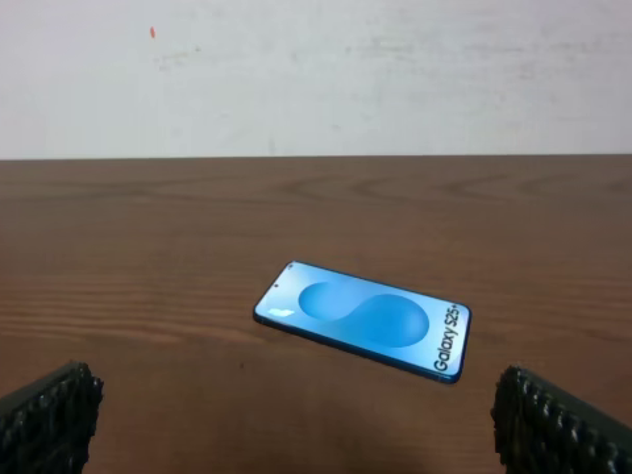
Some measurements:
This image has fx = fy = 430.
Point (514, 415) sits 9cm from the camera.
From where the picture was taken, the seemingly plastered white wall at (402, 66) is about 54cm away.
The distance between the lens and point (470, 271) is 38cm.
The camera sees point (329, 177) at a depth of 54cm.
In this photo, of point (211, 231) and point (500, 287), the more distant one is point (211, 231).
